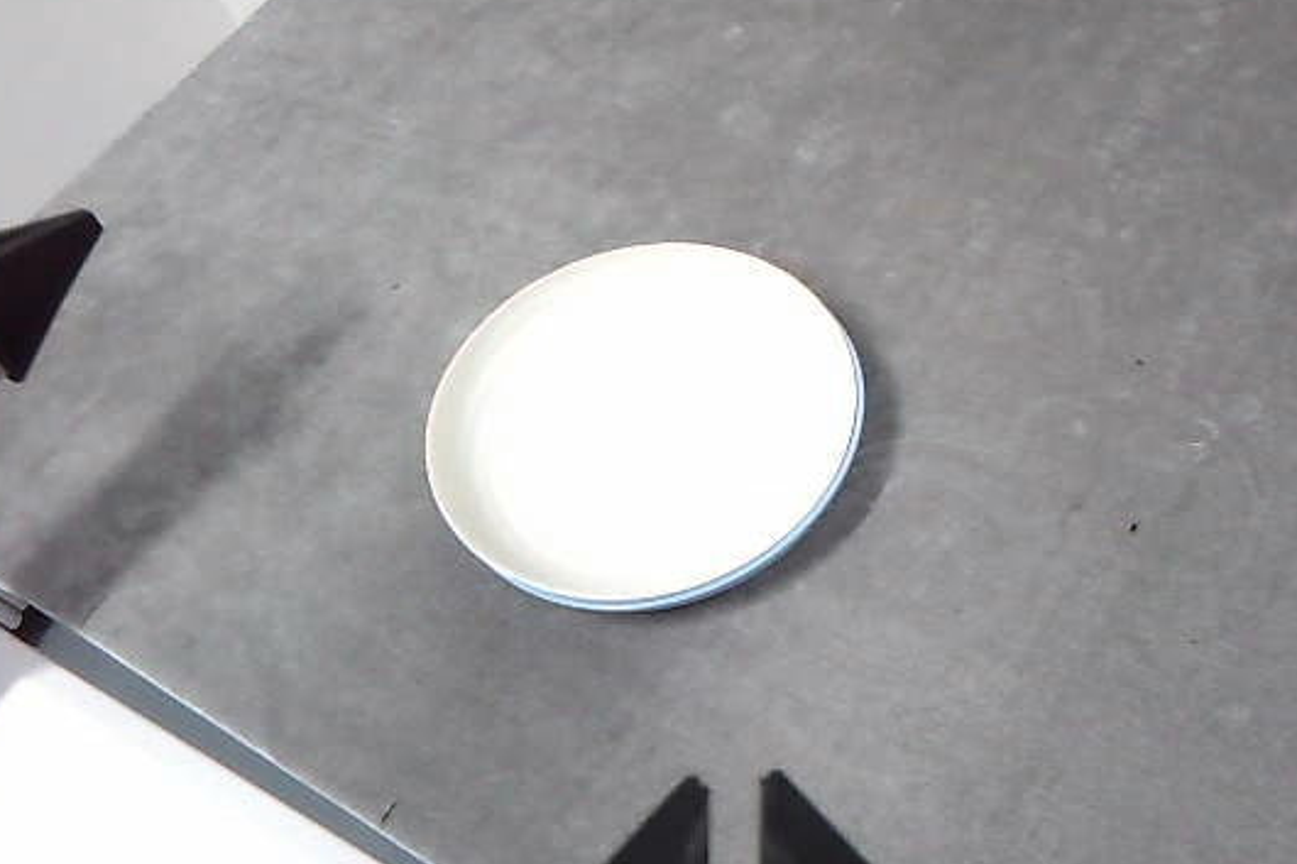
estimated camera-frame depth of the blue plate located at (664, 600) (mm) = 463
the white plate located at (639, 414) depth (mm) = 536
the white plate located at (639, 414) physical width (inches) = 8
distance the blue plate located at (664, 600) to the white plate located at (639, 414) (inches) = 5
